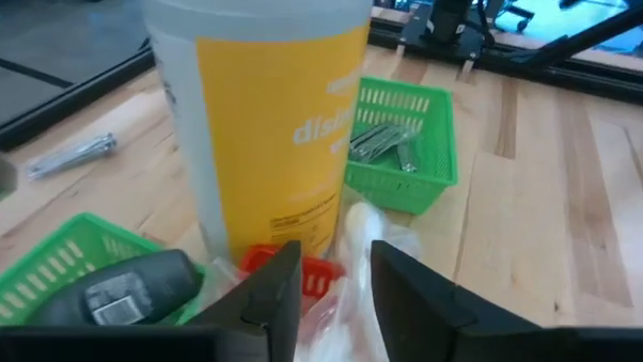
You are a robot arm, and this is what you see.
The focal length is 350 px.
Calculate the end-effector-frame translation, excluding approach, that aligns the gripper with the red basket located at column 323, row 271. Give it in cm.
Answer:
Left 0 centimeters, down 6 centimeters
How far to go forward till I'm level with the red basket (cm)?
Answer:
Approximately 9 centimeters
